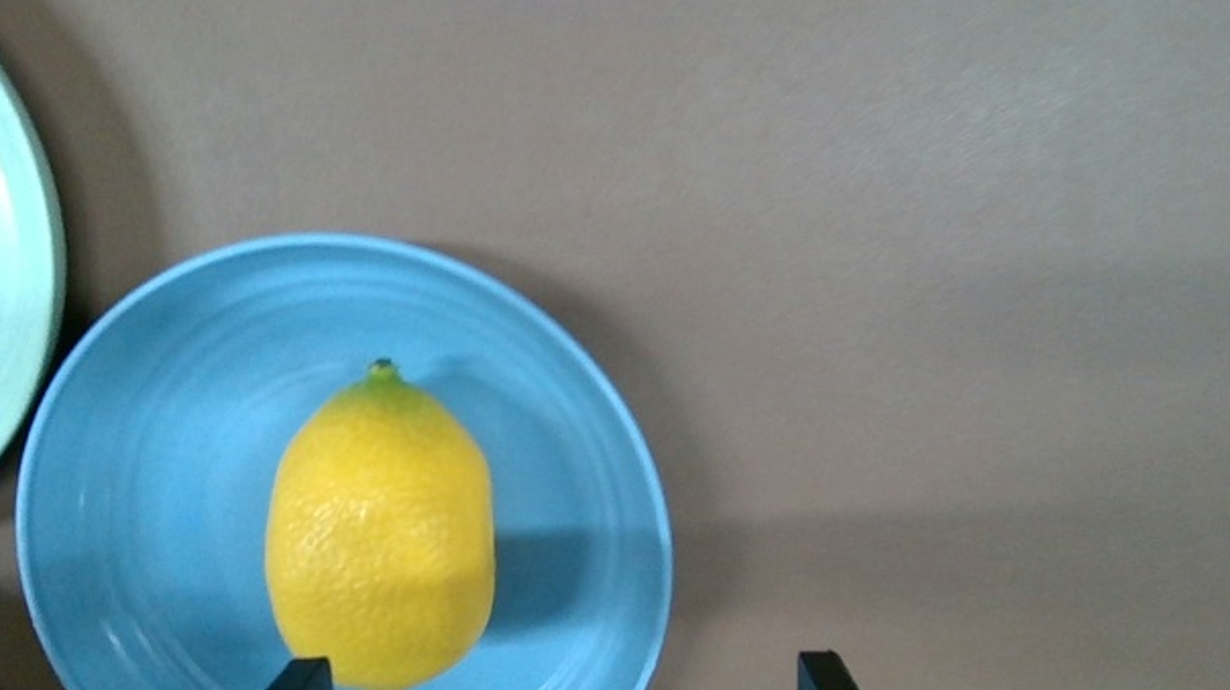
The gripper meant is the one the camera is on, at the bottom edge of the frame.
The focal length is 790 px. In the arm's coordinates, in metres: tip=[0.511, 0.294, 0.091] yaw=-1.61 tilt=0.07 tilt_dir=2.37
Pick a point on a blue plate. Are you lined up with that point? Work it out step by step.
Blue plate: pixel (573, 479)
Spot straight below the gripper: (595, 525)
Error right in the picture: about -0.006 m
Error up in the picture: about 0.015 m
Picture right, in the arm's axes = (cos(yaw), sin(yaw)) = (cos(-1.61), sin(-1.61)) = (-0.039, -0.999)
Picture up, in the arm's axes = (-sin(yaw), cos(yaw)) = (0.999, -0.039)
Move = error right * picture right + error up * picture up = -0.006 * (-0.039, -0.999) + 0.015 * (0.999, -0.039) = (0.015, 0.005) m
New position = tip + move = (0.511, 0.294) + (0.015, 0.005) = (0.526, 0.299) m
Distance to move = sqrt(0.015^2 + 0.005^2) = 0.016 m
Lined up (within 0.02 m)? 0.016 < 0.02, so yes
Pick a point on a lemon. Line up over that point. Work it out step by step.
Lemon: pixel (381, 526)
Spot straight below the gripper: (595, 525)
Error right in the picture: about -0.050 m
Error up in the picture: about 0.017 m
Picture right, in the arm's axes = (cos(yaw), sin(yaw)) = (cos(-1.61), sin(-1.61)) = (-0.039, -0.999)
Picture up, in the arm's axes = (-sin(yaw), cos(yaw)) = (0.999, -0.039)
Move = error right * picture right + error up * picture up = -0.050 * (-0.039, -0.999) + 0.017 * (0.999, -0.039) = (0.019, 0.049) m
New position = tip + move = (0.511, 0.294) + (0.019, 0.049) = (0.530, 0.343) m
Distance to move = sqrt(0.019^2 + 0.049^2) = 0.053 m
Lined up before moving (within 0.02 m)? 0.053 >= 0.02, so no
